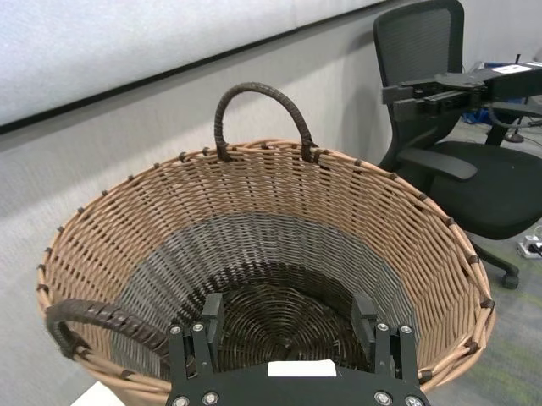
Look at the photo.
<question>Looking at this photo, is the spot at pixel <364, 141> or the black office chair at pixel <439, 128> farther from where the picture was taken? Reply in plain English.</question>
<answer>Comparing the black office chair at pixel <439, 128> and the spot at pixel <364, 141>, the more distant object is the spot at pixel <364, 141>.</answer>
<question>Which sits further from the lens, the spot at pixel <204, 133> or the spot at pixel <326, 59>? Reply in plain English.</question>
<answer>In this photo, of the spot at pixel <326, 59> and the spot at pixel <204, 133>, the more distant one is the spot at pixel <326, 59>.</answer>
<question>camera to the spot at pixel <379, 200> distance pls
I need it in inches. Reply in plain English.</question>
<answer>The spot at pixel <379, 200> lies at roughly 14.8 inches from the camera.</answer>
<question>Give me the range from the camera to the spot at pixel <190, 256>. I need it in inches. Reply in plain English.</question>
<answer>The spot at pixel <190, 256> is at a depth of 22.0 inches.</answer>
<question>Note to self: check how much farther the spot at pixel <528, 48> is from the camera than the spot at pixel <318, 88>. I need it in inches. Reply in plain English.</question>
<answer>The spot at pixel <528, 48> sits deeper in the scene than the spot at pixel <318, 88>, by 57.8 inches.</answer>
<question>Estimate the distance that separates the spot at pixel <326, 59> and the black office chair at pixel <439, 128>. I need it in inches. Reply in plain English.</question>
<answer>As the crow flies, the spot at pixel <326, 59> to the black office chair at pixel <439, 128> is 21.1 inches.</answer>
